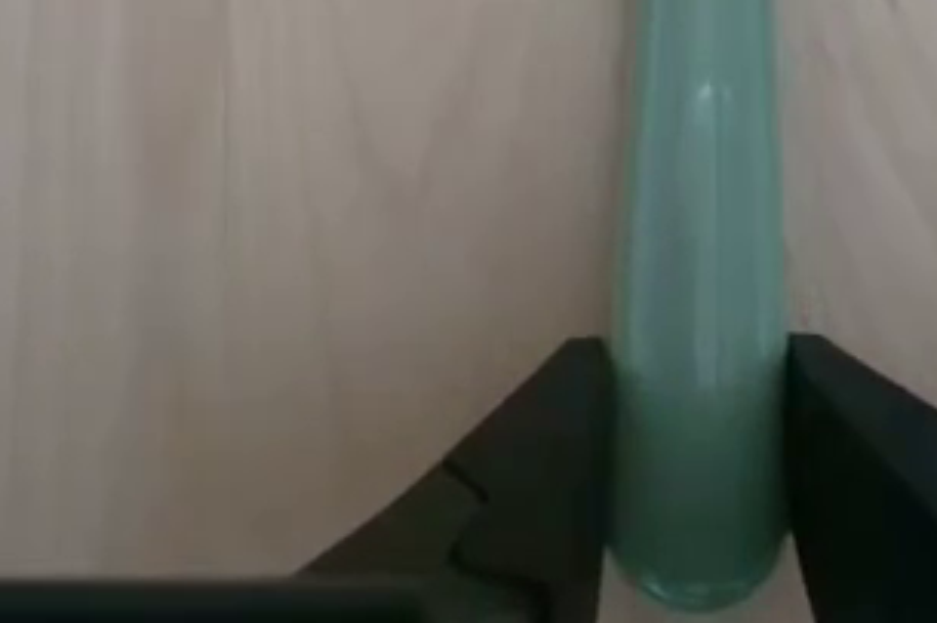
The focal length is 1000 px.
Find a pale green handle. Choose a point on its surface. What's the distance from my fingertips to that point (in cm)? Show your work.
Where the fingertips would meet: at (687, 373), depth ~ 10.9 cm
Pale green handle: at (698, 296), depth ~ 9.5 cm
Forward = object depth - fingertip depth = 9.5 - 10.9 = -1.4 cm
Right of the fingertips ~ 0.0 cm
Down from the fingertips ~ -1.0 cm
Distance = sqrt(forward**2 + right**2 + down**2) = sqrt((-1.4)**2 + 0.0**2 + (-1.0)**2) = 1.7 cm
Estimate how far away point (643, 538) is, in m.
0.094
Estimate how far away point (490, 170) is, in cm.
10.9
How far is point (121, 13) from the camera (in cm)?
10.9
